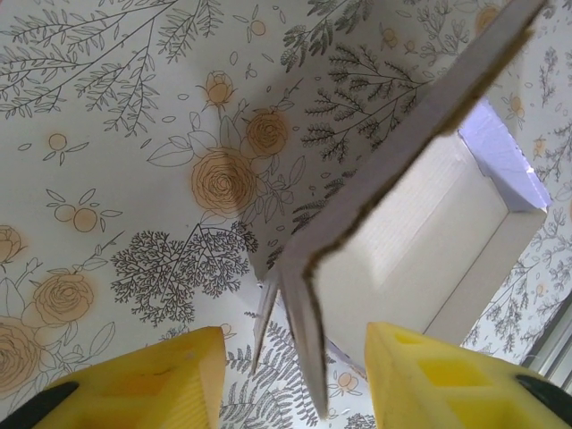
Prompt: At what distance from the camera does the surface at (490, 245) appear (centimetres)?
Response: 29.9 centimetres

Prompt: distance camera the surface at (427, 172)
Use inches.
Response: 10.6 inches

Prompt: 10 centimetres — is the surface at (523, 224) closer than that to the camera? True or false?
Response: false

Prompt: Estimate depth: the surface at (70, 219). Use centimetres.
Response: 18.3 centimetres

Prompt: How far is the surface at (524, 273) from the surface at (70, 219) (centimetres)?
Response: 36.3 centimetres

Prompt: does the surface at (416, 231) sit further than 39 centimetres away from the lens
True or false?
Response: false

